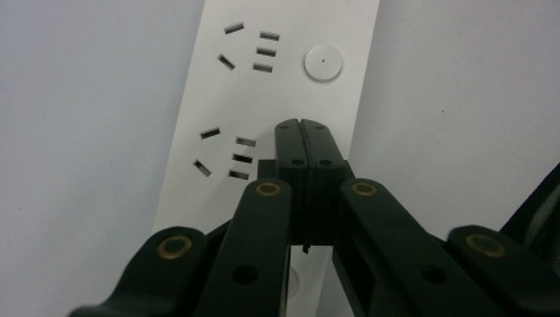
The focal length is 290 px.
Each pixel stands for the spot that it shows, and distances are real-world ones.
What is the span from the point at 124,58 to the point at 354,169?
13.0 cm

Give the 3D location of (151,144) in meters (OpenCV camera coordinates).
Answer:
(-0.065, -0.007, 0.145)

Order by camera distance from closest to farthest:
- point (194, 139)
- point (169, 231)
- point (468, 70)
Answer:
point (169, 231) < point (194, 139) < point (468, 70)

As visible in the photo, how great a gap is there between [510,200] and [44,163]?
0.23 m

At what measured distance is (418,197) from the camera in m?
0.14

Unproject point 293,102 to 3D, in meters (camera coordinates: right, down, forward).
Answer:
(0.005, -0.022, 0.113)

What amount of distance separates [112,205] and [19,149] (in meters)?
0.06

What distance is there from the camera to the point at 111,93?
0.483 ft

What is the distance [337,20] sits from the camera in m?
0.11

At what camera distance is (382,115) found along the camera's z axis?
0.458ft

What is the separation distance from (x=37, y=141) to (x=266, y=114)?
0.13 m

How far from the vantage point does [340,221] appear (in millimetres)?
81

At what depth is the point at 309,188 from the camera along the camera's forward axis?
82 mm

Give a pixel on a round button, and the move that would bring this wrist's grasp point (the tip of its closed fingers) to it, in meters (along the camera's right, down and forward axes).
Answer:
(324, 62), offset (0.007, -0.040, 0.001)

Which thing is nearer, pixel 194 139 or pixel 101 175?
pixel 194 139

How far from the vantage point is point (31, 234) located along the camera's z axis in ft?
0.48

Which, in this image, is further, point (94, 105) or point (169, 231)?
point (94, 105)

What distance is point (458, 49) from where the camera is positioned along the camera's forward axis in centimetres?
13.9
